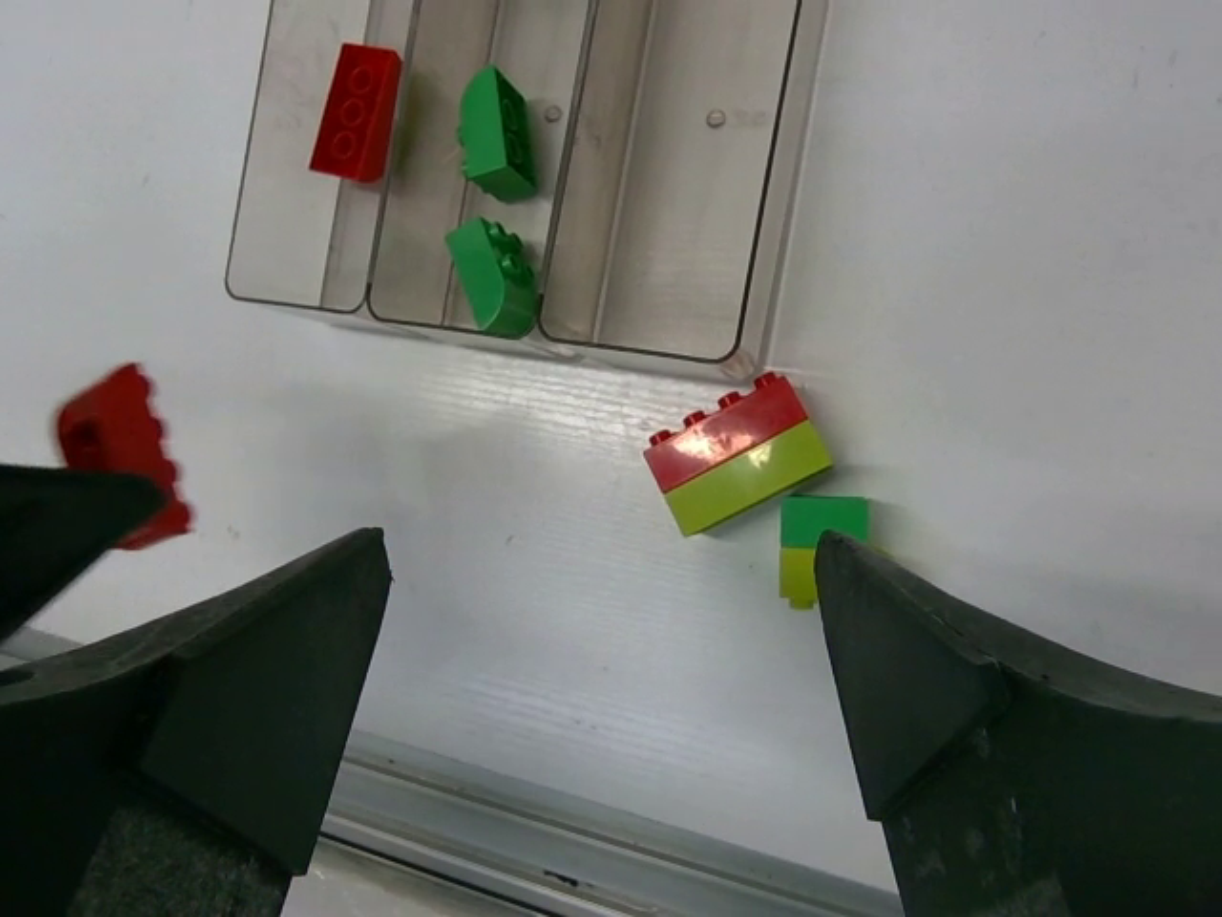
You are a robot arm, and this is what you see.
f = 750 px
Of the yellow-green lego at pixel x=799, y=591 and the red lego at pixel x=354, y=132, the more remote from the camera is the red lego.
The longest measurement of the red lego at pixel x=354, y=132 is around 62 millimeters.
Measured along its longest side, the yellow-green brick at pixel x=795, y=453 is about 63 millimeters.
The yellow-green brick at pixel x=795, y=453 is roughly 19 millimeters across.
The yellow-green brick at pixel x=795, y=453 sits 281 millimeters from the camera.
